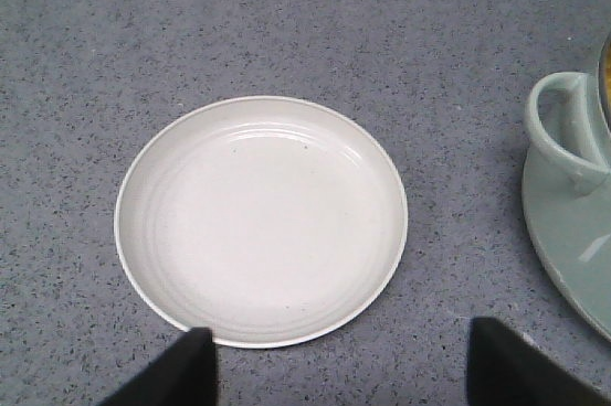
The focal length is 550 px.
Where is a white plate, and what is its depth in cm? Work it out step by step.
Location: (261, 211)
Edges: (115, 221), (407, 221)
Span in the image = 407 - 115 = 292 px
True span ~ 19.3 cm
Depth = focal length * true span / span in the image = 550 * 19.3 / 292 = 36.4 cm
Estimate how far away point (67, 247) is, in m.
0.379
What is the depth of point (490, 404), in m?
0.108
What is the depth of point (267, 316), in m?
0.356
